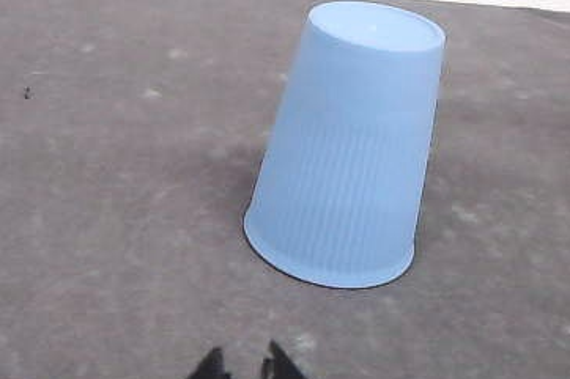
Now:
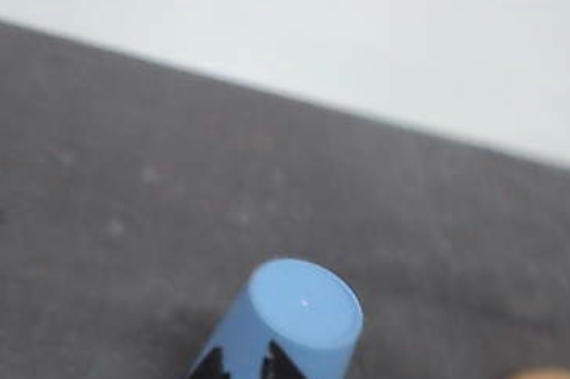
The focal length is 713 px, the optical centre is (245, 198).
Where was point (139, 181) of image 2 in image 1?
[167, 59]
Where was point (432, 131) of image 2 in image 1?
[463, 4]
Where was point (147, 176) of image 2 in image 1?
[175, 55]
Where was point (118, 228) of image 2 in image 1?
[154, 93]
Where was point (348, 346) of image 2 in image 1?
[438, 52]
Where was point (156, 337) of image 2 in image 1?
[216, 169]
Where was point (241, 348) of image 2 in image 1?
[315, 85]
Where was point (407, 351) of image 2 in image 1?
[492, 162]
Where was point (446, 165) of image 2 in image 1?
[486, 27]
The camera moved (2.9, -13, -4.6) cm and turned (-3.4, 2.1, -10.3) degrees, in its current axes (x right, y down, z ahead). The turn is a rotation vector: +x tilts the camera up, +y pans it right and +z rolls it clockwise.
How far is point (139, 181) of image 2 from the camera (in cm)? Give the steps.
Same point in image 1: (167, 59)
Lens distortion: small
With the camera's turn undone = (167, 59) rotated by (3.4, -2.1, 10.3) degrees = (170, 0)
Parallax in y = 0 − 181 = -181 px
Pixels from centre = 0 − 198 = -198 px
Depth = (focal length × move down − pixels from centre × move ahead) / parallax = (713 × (-13) − (-198) × (-4.6)) / (-181) = (-9269 − 910.8) / (-181) = -10179.8 / (-181) = 56.2 cm
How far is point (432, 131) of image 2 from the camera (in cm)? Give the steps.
Same point in image 1: (463, 4)
Lens distortion: small
With the camera's turn undone = (463, 4) rotated by (3.4, -2.1, 10.3) degrees = (473, 1)
Parallax in y = 1 − 131 = -130 px
Pixels from centre = 1 − 198 = -197 px
Depth = (focal length × move down − pixels from centre × move ahead) / parallax = (713 × (-13) − (-197) × (-4.6)) / (-130) = (-9269 − 906.2) / (-130) = -10175.2 / (-130) = 78.3 cm
